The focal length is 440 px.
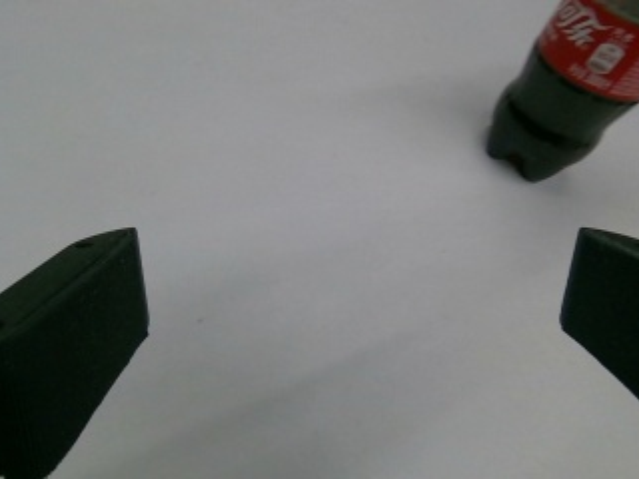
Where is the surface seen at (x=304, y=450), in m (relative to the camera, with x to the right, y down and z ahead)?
(-0.006, 0.079, 0.162)

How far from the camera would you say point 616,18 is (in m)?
0.199

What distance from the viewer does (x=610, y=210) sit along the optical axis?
262 millimetres

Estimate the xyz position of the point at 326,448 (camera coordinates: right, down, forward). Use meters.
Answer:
(0.003, 0.079, 0.163)

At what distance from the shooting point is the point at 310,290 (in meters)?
0.198

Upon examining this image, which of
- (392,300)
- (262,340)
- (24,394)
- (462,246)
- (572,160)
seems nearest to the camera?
(24,394)

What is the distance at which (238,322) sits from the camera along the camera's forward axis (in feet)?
0.601

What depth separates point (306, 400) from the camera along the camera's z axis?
0.172 metres

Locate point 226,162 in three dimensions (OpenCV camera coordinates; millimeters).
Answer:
(-49, -40, 228)

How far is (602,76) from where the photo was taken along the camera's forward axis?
0.212 metres

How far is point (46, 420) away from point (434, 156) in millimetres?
239

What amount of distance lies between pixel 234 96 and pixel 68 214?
0.115 m

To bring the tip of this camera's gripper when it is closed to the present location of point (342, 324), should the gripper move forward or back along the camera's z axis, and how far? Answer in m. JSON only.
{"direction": "forward", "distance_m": 0.079}

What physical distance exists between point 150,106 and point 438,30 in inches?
9.08

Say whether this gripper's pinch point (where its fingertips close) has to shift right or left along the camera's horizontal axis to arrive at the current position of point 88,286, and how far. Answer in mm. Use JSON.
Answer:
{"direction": "left", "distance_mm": 50}

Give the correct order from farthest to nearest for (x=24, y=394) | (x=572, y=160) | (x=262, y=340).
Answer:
(x=572, y=160) > (x=262, y=340) > (x=24, y=394)

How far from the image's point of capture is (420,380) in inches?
7.26

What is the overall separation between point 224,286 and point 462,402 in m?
0.113

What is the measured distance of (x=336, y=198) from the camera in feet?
0.754

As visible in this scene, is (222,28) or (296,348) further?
(222,28)

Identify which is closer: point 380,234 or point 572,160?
point 380,234

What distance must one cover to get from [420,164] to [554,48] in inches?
3.52

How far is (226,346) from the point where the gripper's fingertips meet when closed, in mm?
88

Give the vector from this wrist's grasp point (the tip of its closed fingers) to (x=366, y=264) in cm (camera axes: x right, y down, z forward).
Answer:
(1.2, 0.5, 9.8)

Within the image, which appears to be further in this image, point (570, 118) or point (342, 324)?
point (570, 118)

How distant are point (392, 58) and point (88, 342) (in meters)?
0.292

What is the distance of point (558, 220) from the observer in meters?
0.250
